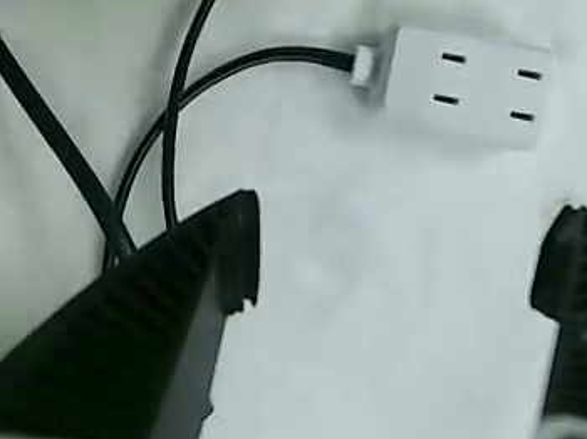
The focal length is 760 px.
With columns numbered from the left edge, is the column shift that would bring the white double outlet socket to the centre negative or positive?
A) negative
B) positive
A)
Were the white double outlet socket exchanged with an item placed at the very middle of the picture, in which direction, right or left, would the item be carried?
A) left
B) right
B)
